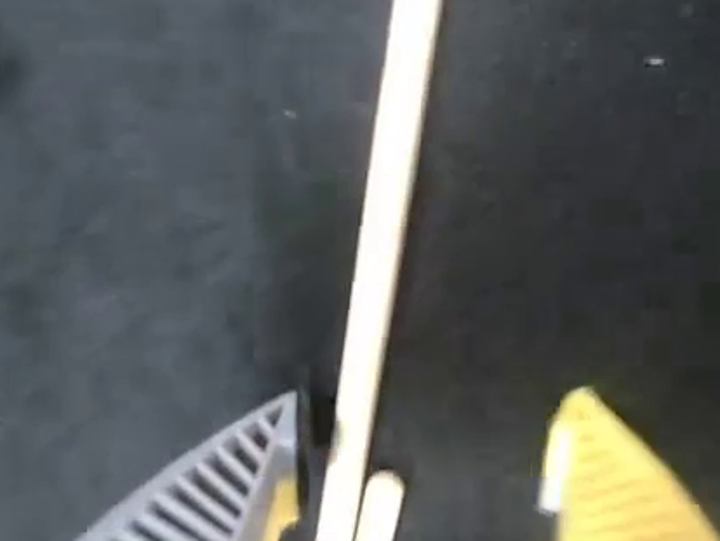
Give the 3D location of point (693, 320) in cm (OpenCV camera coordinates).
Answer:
(4.8, 0.7, 11.5)

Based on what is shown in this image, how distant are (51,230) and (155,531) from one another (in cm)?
5.0

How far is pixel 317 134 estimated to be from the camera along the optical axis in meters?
0.114

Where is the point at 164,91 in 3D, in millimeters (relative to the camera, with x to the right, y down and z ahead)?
(-28, -26, 114)

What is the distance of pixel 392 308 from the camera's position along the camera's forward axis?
0.388ft

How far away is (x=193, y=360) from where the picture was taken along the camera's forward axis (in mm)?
122

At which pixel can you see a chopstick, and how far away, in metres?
(392, 153), 0.113 metres

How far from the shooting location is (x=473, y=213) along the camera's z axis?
11.4cm

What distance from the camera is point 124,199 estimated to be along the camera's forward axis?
118 millimetres

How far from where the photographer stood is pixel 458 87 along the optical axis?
0.111m

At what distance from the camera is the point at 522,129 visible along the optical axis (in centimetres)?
11.1

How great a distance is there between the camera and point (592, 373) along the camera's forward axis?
4.63 inches

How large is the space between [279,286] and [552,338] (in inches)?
1.63
